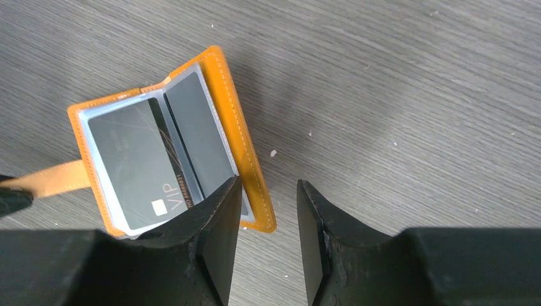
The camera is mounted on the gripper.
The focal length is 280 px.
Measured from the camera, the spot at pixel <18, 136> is 22.7 cm away.
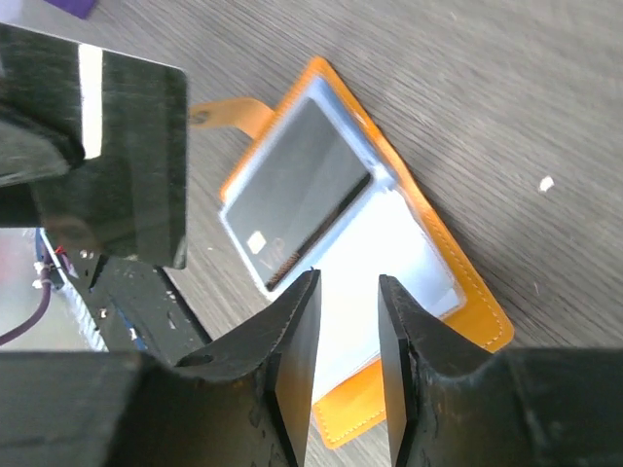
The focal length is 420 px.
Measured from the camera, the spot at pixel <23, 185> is 37.3 cm away.
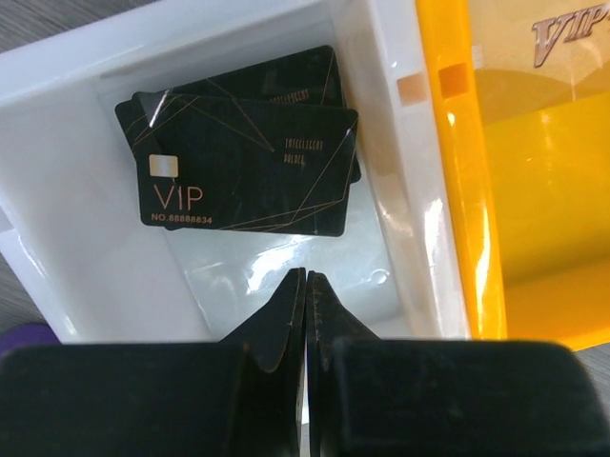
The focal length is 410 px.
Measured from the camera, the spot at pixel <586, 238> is 20.0 cm away.
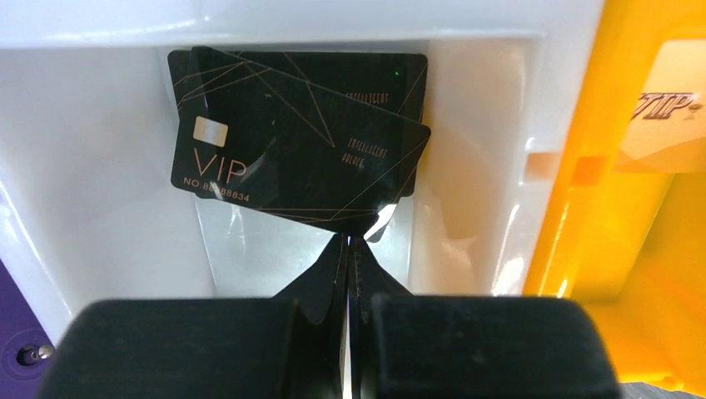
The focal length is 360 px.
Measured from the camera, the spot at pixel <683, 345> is 16.5 cm away.
